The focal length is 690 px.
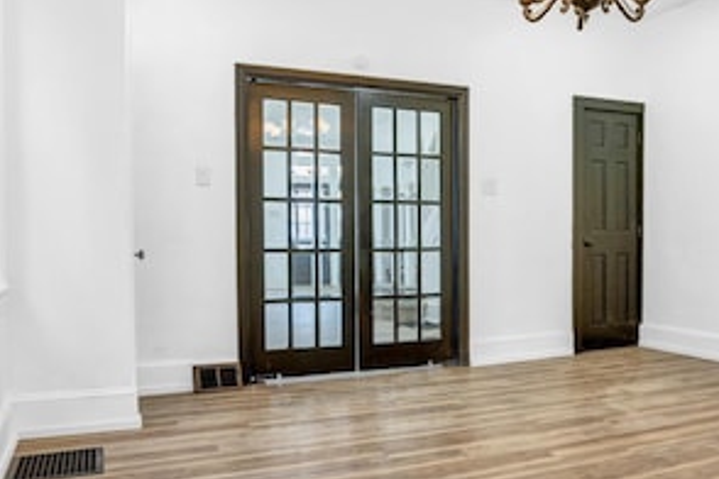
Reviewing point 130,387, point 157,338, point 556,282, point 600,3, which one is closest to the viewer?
point 600,3

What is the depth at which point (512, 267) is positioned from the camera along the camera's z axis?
572 centimetres

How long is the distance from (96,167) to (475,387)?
8.94ft

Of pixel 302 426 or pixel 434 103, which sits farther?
pixel 434 103

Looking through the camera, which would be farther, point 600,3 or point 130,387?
point 130,387

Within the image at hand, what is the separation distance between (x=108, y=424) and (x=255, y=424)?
77 centimetres

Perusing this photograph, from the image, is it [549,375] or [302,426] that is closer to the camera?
[302,426]

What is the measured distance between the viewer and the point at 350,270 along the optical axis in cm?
529

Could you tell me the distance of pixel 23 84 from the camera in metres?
3.90

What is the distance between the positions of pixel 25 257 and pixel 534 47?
4.15m

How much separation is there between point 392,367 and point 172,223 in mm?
1952

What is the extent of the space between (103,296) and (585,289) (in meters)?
3.93

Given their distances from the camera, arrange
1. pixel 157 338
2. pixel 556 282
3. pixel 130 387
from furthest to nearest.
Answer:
pixel 556 282 > pixel 157 338 > pixel 130 387

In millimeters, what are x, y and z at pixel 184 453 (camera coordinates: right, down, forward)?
(-820, 1050, 3494)

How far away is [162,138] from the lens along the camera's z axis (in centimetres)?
489

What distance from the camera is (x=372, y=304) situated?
5354 mm

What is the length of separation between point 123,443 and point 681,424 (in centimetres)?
298

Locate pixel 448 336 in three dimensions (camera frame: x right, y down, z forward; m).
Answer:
(0.76, 0.80, 5.59)

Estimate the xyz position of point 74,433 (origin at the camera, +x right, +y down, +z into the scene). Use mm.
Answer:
(-1469, 1042, 3904)

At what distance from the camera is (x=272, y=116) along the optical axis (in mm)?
5149

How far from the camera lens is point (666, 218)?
5958 millimetres

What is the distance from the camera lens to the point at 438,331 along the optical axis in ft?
18.3

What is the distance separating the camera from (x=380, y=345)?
5372mm
